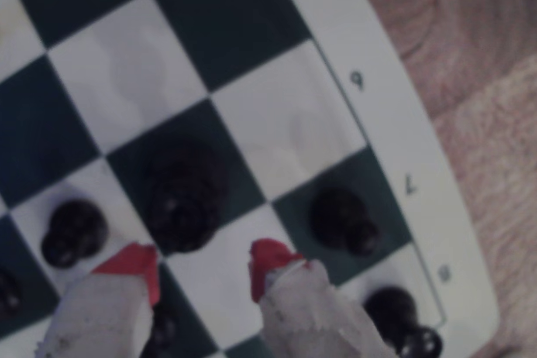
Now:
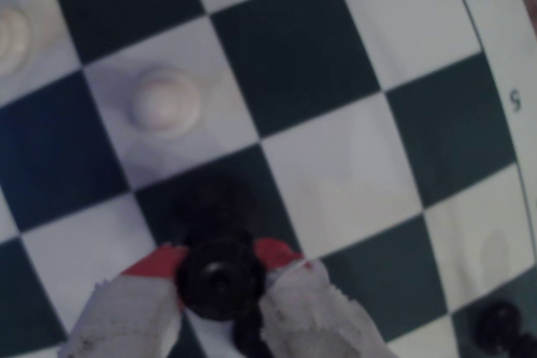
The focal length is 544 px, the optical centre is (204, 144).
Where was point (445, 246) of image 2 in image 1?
[239, 129]
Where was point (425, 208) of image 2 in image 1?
[206, 93]
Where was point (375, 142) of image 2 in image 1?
[144, 38]
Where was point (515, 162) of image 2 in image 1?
[308, 39]
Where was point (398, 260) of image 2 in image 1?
[189, 147]
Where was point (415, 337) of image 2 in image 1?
[230, 229]
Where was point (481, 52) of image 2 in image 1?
out of view
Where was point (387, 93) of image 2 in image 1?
out of view
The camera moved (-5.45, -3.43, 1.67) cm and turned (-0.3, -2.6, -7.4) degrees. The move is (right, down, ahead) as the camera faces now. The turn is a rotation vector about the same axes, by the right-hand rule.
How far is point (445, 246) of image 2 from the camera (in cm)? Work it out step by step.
Match in image 1: (239, 129)
Lens distortion: too large to triangulate
Depth by eye ≈ 14.6 cm
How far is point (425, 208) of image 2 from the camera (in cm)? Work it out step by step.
Match in image 1: (206, 93)
Lens distortion: too large to triangulate
Depth by eye ≈ 14.6 cm
